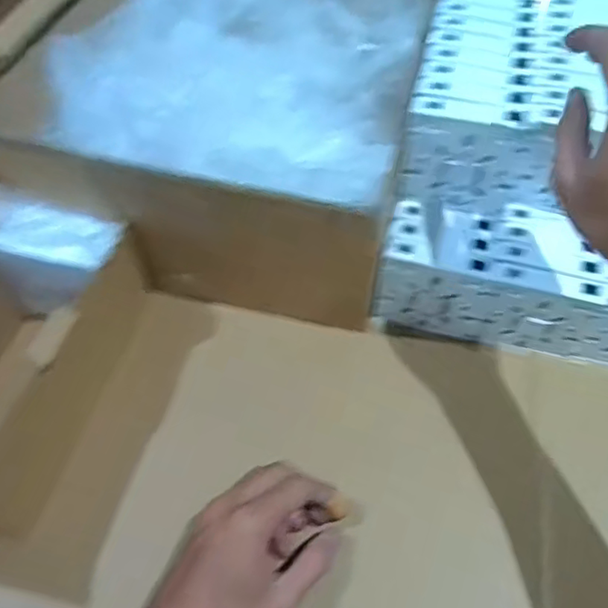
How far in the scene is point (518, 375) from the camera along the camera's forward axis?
1.613 ft

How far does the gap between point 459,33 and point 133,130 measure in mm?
268

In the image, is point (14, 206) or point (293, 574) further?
point (14, 206)

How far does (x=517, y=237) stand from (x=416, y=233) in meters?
0.082

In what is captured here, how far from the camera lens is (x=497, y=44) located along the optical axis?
18.14 inches

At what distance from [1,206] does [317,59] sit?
293 mm

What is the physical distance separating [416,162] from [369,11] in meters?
0.192

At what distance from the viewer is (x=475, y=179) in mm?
451

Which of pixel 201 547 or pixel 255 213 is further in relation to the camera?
pixel 255 213

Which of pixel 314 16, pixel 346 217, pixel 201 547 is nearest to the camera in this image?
pixel 201 547

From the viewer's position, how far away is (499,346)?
1.633 ft

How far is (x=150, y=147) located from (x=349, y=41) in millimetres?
220

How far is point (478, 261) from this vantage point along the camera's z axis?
0.448 m

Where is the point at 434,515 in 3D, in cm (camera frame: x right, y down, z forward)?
(9.9, 15.8, 43.1)

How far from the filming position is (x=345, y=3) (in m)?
0.548

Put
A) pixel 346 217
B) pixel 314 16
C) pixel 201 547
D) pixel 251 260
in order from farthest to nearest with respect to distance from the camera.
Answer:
pixel 314 16 → pixel 251 260 → pixel 346 217 → pixel 201 547

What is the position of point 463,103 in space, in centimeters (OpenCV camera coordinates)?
(11.8, -14.6, 42.2)

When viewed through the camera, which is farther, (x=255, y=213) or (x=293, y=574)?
(x=255, y=213)

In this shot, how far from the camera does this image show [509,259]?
44.9 cm

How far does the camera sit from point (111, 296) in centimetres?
52.0

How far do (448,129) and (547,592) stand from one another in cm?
33.3

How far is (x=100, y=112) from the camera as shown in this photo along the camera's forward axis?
46.0 cm

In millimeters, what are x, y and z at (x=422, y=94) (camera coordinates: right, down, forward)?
(88, -153, 425)
